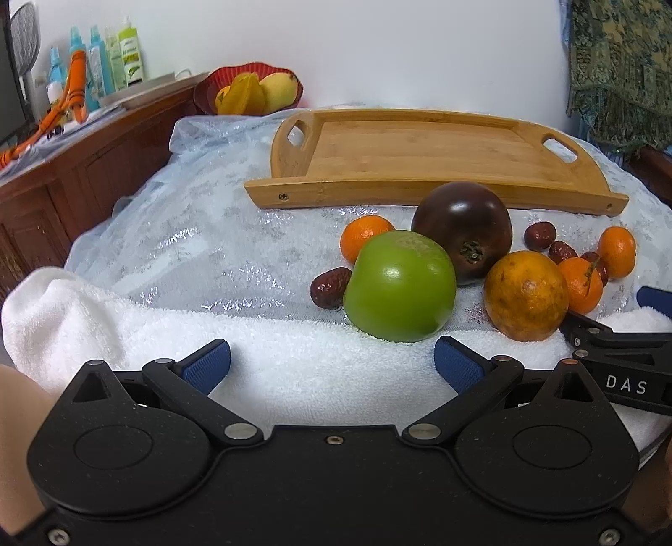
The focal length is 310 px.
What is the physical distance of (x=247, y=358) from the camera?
5.93 inches

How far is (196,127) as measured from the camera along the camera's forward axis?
1.399 ft

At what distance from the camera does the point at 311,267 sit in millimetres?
209

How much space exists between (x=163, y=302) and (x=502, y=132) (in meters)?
0.487

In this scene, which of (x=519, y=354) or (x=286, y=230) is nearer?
(x=519, y=354)

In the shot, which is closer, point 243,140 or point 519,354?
point 519,354

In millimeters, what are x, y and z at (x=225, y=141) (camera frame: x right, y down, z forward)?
(-166, -187, 430)

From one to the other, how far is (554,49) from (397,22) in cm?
43.3

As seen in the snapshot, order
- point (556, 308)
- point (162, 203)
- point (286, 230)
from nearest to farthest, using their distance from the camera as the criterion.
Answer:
point (556, 308), point (286, 230), point (162, 203)

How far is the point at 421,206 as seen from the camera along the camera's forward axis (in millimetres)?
181

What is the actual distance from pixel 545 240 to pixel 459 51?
2.093 ft

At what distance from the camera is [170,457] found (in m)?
0.046

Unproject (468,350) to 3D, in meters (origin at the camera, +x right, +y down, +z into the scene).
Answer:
(0.053, 0.034, 0.113)

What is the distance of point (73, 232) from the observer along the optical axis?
29.2 centimetres

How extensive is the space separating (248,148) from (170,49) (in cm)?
53.5

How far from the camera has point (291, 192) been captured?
248mm

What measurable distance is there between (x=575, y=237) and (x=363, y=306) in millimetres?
212

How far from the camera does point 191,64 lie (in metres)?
0.616

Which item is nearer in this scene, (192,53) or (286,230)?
(286,230)

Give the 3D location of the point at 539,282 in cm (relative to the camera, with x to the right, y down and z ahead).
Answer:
(10.4, 0.9, 13.5)

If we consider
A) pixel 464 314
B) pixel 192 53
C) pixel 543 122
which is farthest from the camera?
pixel 543 122

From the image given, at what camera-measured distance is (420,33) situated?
1.843 ft

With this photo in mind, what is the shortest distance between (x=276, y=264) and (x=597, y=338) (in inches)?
8.10
